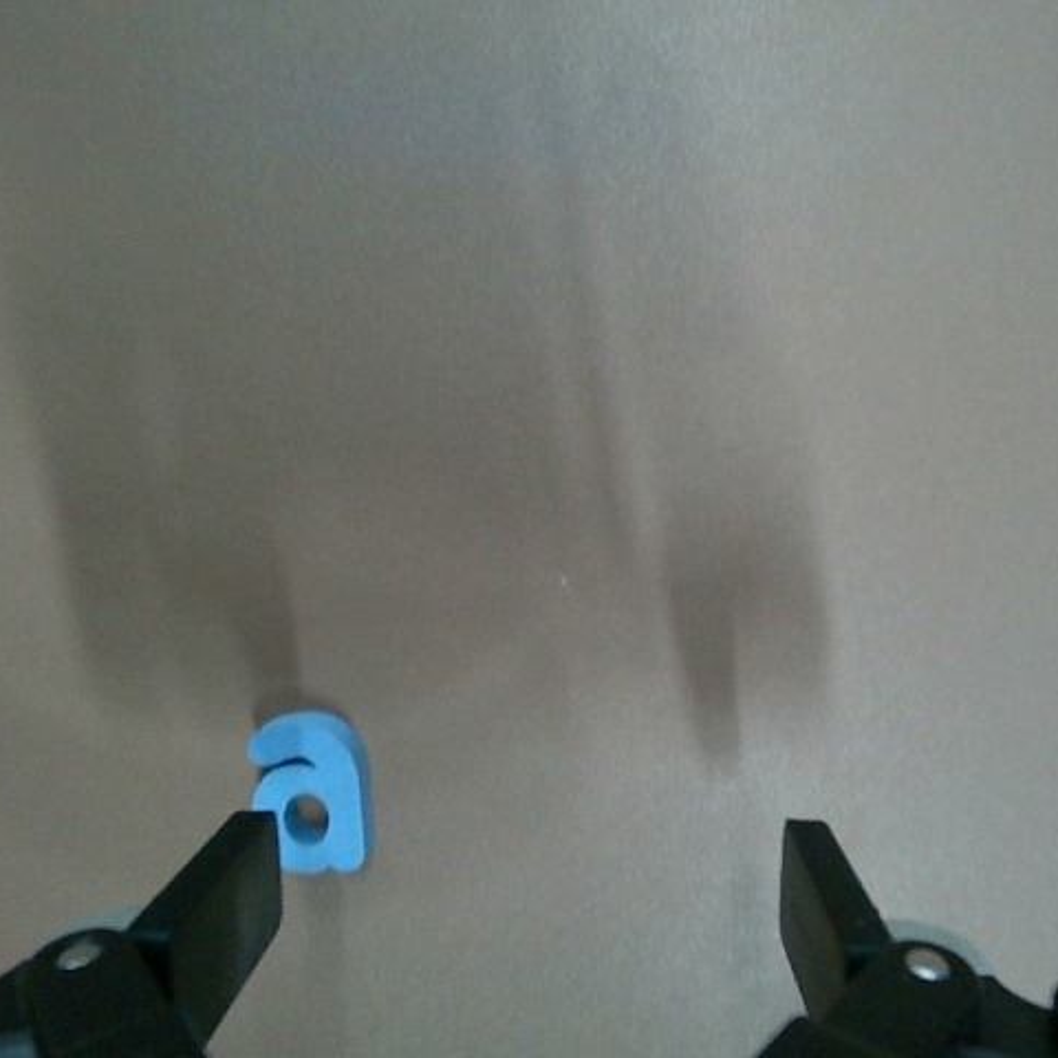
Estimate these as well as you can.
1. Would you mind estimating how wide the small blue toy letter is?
~1.0 in
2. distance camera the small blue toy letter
~7.1 in
